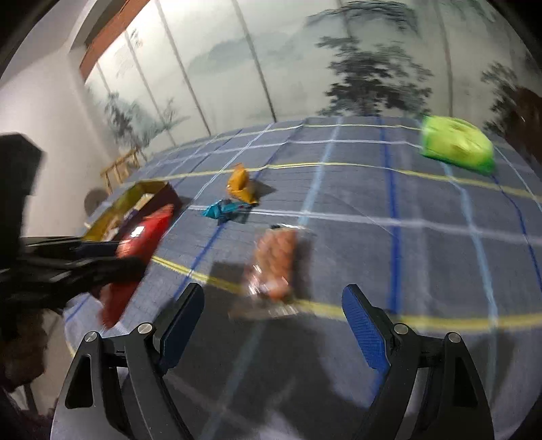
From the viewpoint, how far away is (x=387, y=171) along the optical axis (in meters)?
0.255

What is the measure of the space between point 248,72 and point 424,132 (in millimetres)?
1015

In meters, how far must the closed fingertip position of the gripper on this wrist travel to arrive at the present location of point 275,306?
0.045

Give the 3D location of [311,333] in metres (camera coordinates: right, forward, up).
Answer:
(0.030, 0.141, -0.078)

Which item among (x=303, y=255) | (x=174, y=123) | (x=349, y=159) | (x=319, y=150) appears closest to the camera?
(x=303, y=255)

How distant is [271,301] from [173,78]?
1.533 m

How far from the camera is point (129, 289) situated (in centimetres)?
11.9

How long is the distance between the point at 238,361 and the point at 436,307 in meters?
0.162

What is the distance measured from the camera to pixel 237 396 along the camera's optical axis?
11.6 centimetres

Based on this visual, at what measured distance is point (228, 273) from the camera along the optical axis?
207mm

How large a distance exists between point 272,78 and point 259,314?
43.75 inches

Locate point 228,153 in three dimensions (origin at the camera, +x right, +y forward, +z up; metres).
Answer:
(-0.105, 0.472, 0.184)

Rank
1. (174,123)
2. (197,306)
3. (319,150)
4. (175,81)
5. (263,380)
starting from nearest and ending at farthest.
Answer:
(197,306)
(263,380)
(319,150)
(175,81)
(174,123)

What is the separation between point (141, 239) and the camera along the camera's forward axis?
14.5cm

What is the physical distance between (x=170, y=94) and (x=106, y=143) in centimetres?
215.8

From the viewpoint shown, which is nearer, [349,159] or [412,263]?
[412,263]

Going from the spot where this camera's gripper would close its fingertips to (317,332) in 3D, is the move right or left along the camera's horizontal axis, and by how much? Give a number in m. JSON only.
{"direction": "right", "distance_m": 0.033}

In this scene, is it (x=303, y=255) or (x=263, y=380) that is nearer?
(x=263, y=380)

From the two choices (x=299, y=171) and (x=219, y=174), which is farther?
(x=219, y=174)

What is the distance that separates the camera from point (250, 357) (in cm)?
13.8

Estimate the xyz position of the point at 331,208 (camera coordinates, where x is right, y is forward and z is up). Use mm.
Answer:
(69, 233, 24)

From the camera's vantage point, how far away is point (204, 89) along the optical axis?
3.405 ft

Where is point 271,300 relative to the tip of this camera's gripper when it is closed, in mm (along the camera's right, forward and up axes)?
(-1, 38, -22)

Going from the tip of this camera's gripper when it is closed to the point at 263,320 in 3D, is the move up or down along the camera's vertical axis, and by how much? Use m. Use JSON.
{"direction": "down", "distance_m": 0.038}

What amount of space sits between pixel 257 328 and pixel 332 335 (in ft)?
0.197

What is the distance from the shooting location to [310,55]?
71.2 centimetres

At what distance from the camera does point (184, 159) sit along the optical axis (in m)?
0.565
